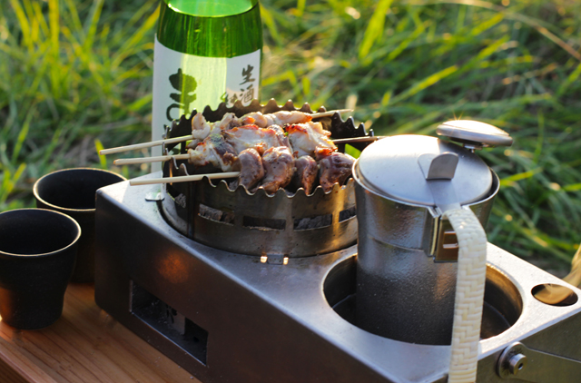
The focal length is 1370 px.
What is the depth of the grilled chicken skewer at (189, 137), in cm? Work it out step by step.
Opposite edges: (98, 153), (352, 109)
True size ≈ 15.2 cm
Size in the image = √((352 − 98)² + (153 − 109)²) = 258 px
Depth = focal length × true size / size in the image = 1370 × 15.2 / 258 = 80.7 cm
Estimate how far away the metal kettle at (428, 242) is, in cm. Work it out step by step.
Opposite edges: (460, 119), (398, 340)
True size ≈ 12.1 cm
Size in the image = √((460 − 398)² + (340 − 119)²) = 230 px
Depth = focal length × true size / size in the image = 1370 × 12.1 / 230 = 72.1 cm
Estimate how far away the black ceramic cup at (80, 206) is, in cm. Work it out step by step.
Opposite edges: (78, 167), (78, 282)
True size ≈ 7.4 cm
Size in the image = 282 − 167 = 115 px
Depth = focal length × true size / size in the image = 1370 × 7.4 / 115 = 88.2 cm
